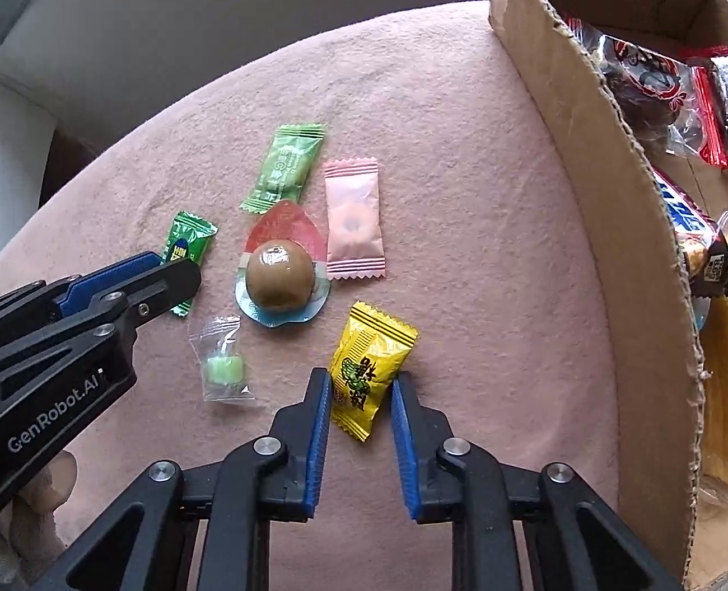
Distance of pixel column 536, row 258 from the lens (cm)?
about 11.7 cm
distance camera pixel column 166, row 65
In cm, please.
about 46.8 cm
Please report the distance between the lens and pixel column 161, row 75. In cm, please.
about 48.8 cm
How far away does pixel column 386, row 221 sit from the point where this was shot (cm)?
about 12.9 cm
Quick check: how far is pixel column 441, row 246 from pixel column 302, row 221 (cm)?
about 5.5 cm
